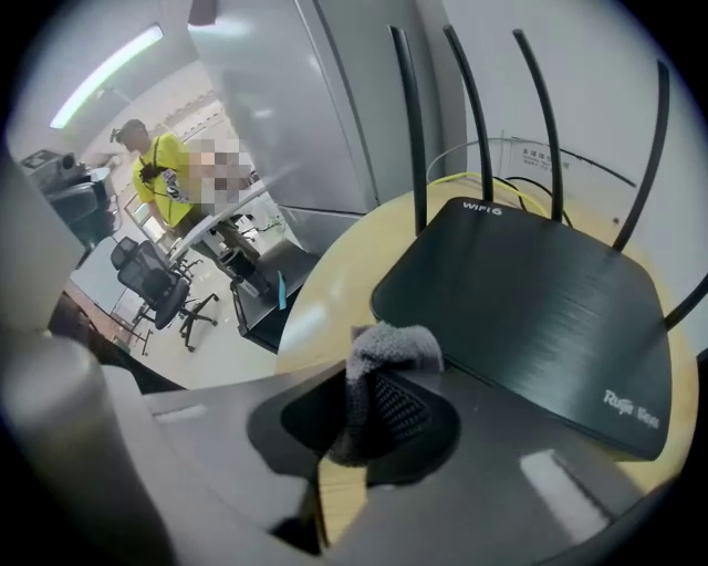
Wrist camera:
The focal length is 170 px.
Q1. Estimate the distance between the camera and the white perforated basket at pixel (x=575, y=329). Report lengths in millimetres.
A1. no white perforated basket visible

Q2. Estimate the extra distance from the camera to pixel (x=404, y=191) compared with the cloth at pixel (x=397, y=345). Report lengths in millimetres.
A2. 303 mm

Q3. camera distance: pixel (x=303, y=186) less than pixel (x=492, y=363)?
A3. no

